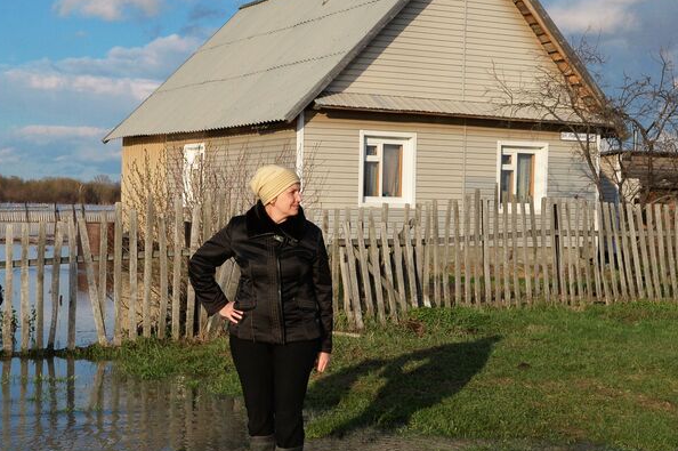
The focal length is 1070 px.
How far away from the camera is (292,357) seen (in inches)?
235

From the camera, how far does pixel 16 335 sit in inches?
441

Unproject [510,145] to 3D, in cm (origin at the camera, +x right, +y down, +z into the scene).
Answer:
(343, -162, 2219)

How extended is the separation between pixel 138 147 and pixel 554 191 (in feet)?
33.9

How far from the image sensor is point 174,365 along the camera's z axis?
1045 cm

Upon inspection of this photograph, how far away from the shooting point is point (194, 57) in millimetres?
28638

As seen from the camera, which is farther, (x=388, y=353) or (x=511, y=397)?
(x=388, y=353)

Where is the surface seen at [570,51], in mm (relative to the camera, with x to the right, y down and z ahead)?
(4526, -3437, 21867)

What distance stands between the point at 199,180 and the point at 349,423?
19.3ft

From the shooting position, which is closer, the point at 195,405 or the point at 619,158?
the point at 195,405

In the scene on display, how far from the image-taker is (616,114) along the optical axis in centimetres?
2096

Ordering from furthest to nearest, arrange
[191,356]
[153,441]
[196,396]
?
[191,356] > [196,396] > [153,441]

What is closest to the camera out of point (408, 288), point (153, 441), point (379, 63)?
point (153, 441)

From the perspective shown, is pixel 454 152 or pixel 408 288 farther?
pixel 454 152

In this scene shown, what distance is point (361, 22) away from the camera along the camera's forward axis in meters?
21.2

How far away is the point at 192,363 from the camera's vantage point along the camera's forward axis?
10567 millimetres

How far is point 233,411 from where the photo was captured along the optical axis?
8.60 meters

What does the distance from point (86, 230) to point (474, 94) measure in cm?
1213

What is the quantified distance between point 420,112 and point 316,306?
1474cm

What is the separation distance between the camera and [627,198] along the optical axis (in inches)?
854

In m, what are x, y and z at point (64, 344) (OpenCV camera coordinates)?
(-3.31, 1.43, 12.60)

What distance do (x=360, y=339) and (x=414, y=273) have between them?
2.04m

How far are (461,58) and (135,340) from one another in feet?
39.6
